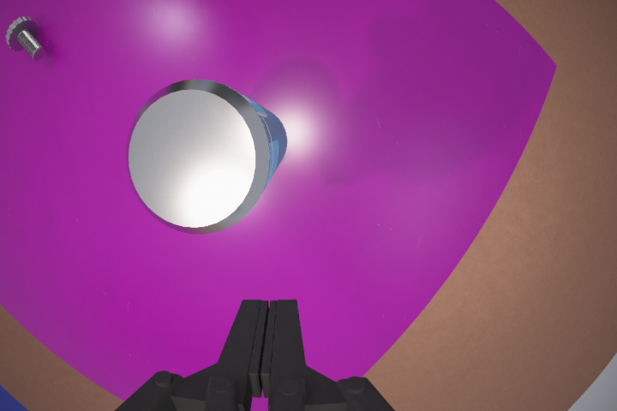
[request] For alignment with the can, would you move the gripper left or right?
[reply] left
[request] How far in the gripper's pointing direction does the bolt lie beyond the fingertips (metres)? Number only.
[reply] 0.107
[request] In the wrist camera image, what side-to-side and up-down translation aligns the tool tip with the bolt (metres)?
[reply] left by 0.262, up by 0.189
